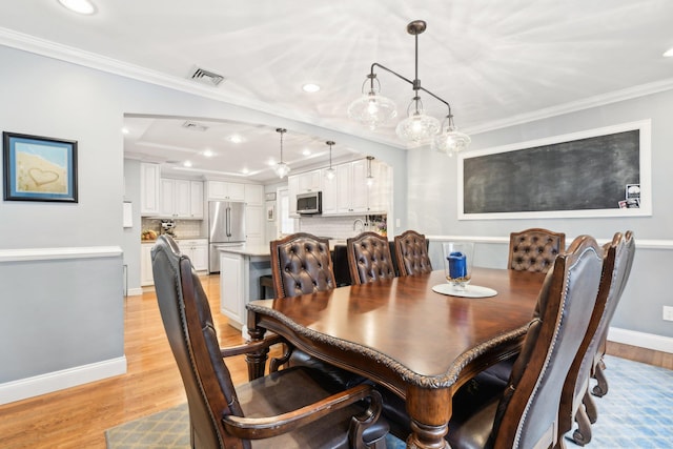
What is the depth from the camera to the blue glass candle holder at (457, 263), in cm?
183.7
